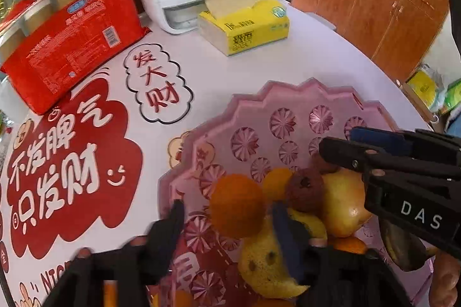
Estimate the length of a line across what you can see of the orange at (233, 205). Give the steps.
Real span: about 4.1 cm
Endpoints: (209, 203), (266, 209)
Span in pixels = sqrt((266 - 209)^2 + (209 - 203)^2) = 57 px
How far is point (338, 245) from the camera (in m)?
0.131
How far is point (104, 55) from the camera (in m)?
0.282
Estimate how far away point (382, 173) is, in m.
0.063
